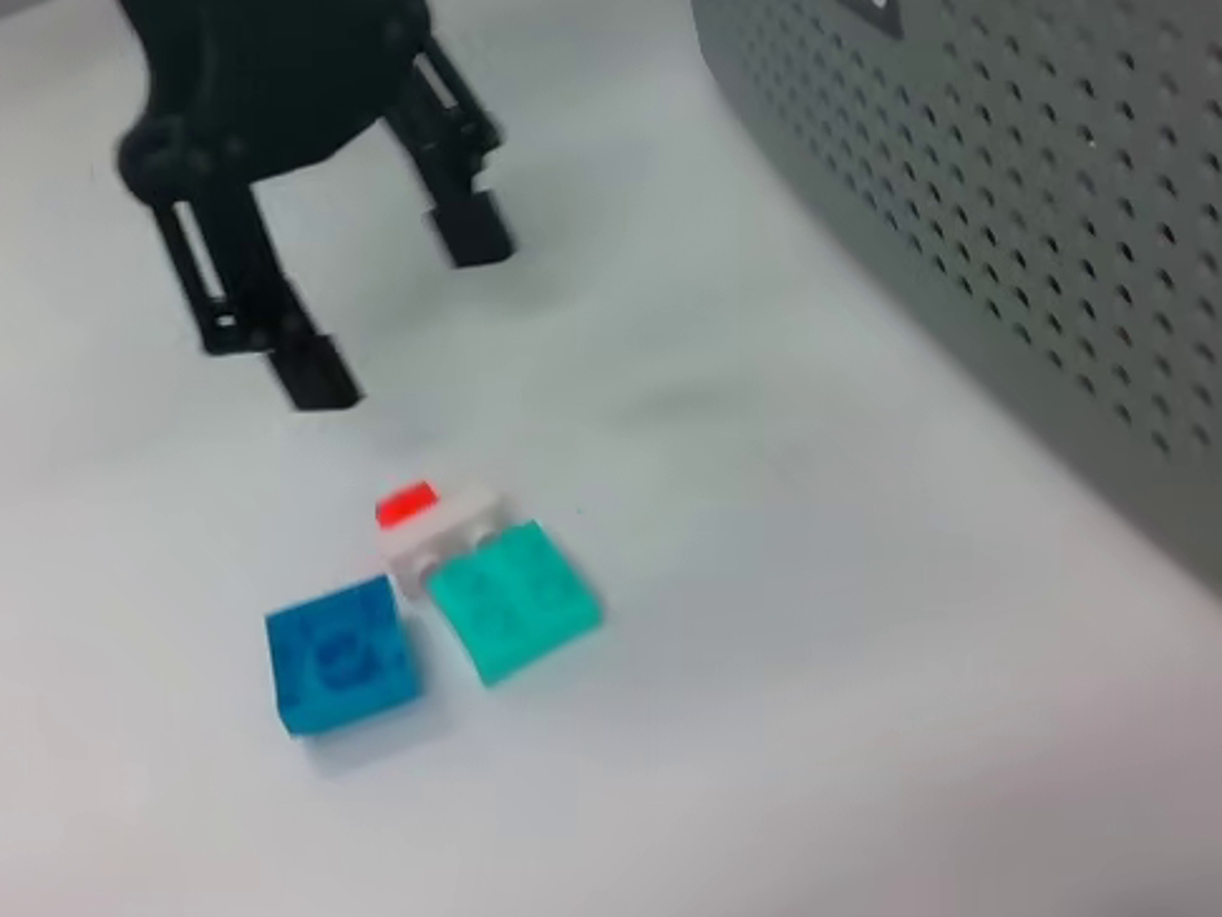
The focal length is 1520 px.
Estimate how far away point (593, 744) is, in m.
0.329
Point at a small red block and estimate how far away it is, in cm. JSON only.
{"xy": [406, 502], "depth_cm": 38.2}
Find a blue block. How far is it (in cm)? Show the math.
Pixel: (341, 651)
Edge pixels: (276, 679), (405, 636)
Span in the image = √((405 - 276)² + (679 - 636)²) = 136 px
Real span ≈ 3.1 cm
Depth = focal length · real span / span in the image = 1520 · 3.1 / 136 = 34.6 cm
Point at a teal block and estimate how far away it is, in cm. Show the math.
Pixel: (512, 600)
Edge pixels: (454, 632), (568, 567)
Span in the image = √((568 - 454)² + (632 - 567)²) = 131 px
Real span ≈ 3.0 cm
Depth = focal length · real span / span in the image = 1520 · 3.0 / 131 = 34.8 cm
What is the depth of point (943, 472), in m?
0.359
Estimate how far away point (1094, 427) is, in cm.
32.2
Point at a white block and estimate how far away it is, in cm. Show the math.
Pixel: (462, 520)
Edge pixels: (388, 569), (505, 509)
Span in the image = √((505 - 388)² + (569 - 509)²) = 131 px
Real span ≈ 3.2 cm
Depth = focal length · real span / span in the image = 1520 · 3.2 / 131 = 37.1 cm
